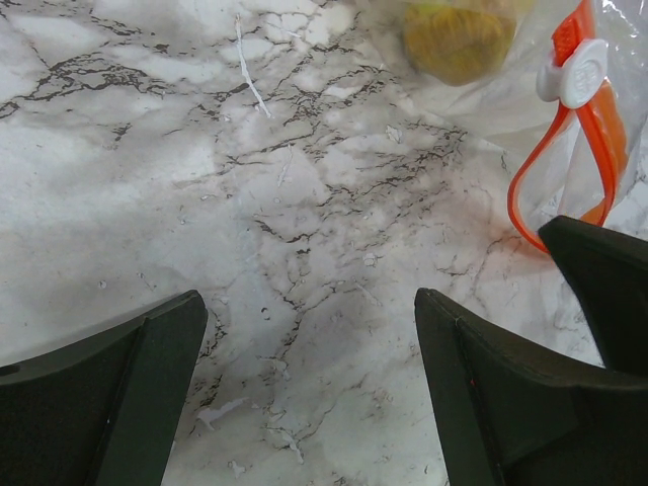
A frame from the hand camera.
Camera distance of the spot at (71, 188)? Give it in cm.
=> ~13.0 cm
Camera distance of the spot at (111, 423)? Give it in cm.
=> ~8.5 cm
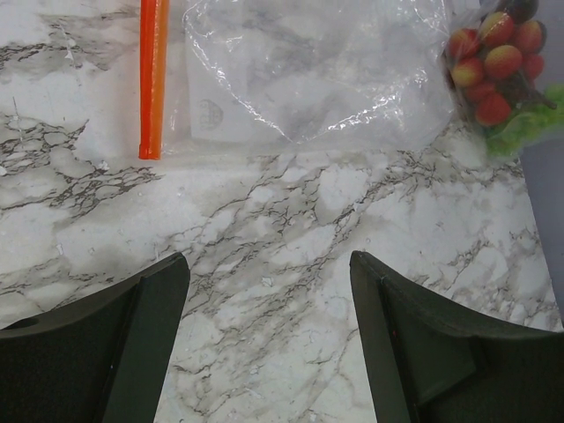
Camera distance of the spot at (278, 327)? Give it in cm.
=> ~28.3 cm
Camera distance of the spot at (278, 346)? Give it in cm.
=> ~28.1 cm
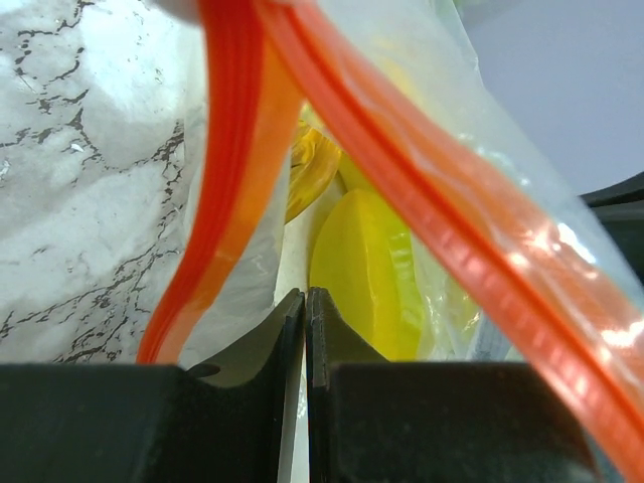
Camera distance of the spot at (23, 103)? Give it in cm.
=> ~10.9 cm
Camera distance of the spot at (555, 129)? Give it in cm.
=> ~46.1 cm
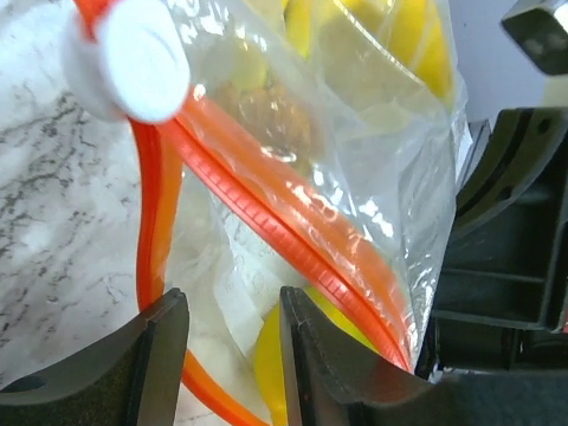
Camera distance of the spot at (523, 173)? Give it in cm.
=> ~21.2 cm
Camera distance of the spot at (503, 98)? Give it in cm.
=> ~56.2 cm
